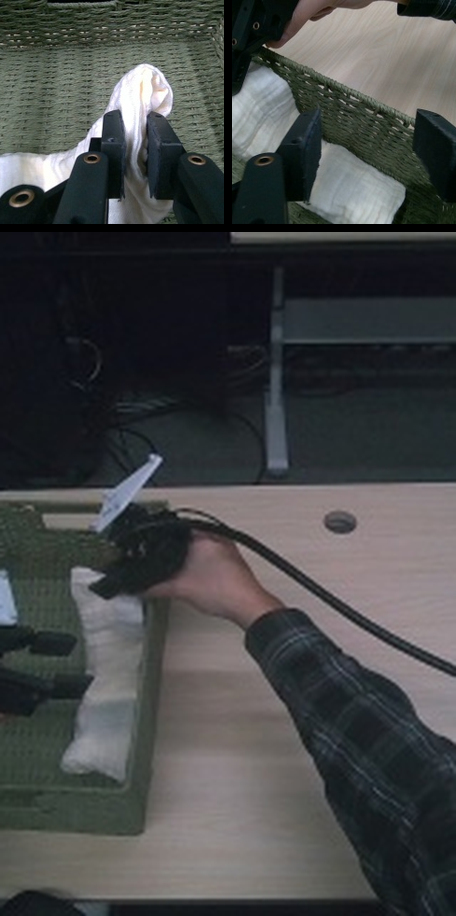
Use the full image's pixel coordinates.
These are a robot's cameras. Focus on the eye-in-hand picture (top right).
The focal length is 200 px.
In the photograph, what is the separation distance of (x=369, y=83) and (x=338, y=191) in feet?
0.608

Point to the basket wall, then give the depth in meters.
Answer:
(358, 112), 0.191 meters

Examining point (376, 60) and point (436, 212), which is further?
point (376, 60)

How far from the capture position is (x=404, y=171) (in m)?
0.218

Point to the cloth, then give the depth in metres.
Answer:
(353,191), 0.227 metres

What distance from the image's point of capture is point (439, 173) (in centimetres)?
7.8

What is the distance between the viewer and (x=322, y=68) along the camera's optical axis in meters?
0.355

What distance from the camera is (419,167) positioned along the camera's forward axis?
19.5 centimetres

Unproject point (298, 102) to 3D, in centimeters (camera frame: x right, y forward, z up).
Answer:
(-5.3, 24.1, 1.2)

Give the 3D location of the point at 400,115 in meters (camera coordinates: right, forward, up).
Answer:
(0.046, 0.165, -0.003)

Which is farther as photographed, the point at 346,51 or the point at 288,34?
the point at 346,51

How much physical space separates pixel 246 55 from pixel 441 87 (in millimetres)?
305

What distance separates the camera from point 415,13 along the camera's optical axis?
23.7 cm

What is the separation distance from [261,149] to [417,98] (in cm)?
24.7

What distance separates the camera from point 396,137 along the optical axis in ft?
0.606

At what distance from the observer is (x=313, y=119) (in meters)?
0.092

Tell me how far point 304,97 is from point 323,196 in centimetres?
11.2

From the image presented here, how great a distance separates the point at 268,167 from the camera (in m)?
0.063

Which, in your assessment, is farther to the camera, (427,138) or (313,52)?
(313,52)
